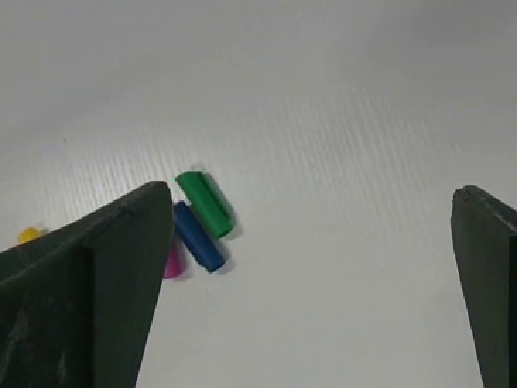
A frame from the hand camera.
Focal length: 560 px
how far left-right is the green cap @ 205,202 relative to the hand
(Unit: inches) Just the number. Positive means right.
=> -2.6
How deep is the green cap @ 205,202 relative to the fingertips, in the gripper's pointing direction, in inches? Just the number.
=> 3.1
